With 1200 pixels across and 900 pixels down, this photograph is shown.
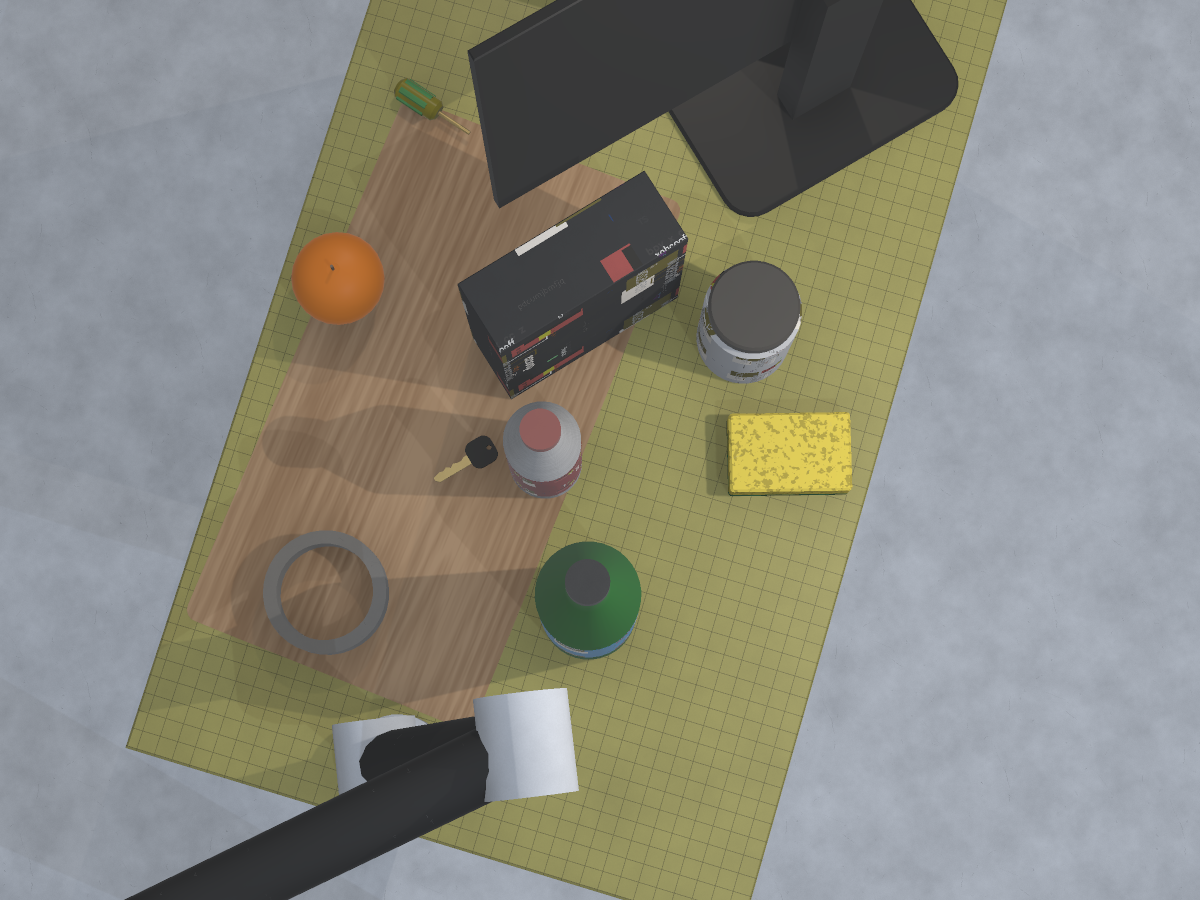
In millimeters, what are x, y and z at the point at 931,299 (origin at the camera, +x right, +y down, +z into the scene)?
(406, -184, 2672)

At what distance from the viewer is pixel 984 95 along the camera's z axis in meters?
2.708

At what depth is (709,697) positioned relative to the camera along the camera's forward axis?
5.660ft

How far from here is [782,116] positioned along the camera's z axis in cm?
178.1

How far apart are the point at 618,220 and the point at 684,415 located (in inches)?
9.44

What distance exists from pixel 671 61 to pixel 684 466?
364 mm

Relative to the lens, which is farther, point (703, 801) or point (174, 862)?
point (174, 862)

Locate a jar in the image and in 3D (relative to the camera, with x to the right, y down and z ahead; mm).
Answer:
[748,321], at (111, -96, 1630)

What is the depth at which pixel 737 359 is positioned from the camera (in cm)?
165.7

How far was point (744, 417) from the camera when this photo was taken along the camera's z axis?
172.6 cm

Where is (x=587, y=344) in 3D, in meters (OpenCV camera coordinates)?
(-0.010, -0.084, 1.726)

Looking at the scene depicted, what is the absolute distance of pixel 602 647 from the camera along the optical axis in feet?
5.141

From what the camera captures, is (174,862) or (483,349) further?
(174,862)

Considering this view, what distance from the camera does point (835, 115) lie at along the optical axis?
1781 millimetres

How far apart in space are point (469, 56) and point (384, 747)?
47.9 centimetres

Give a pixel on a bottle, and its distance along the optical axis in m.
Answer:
(543, 449), 1.570 m

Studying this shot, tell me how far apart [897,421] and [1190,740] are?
1.688 ft

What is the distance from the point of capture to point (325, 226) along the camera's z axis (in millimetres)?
1777

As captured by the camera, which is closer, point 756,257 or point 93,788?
point 756,257
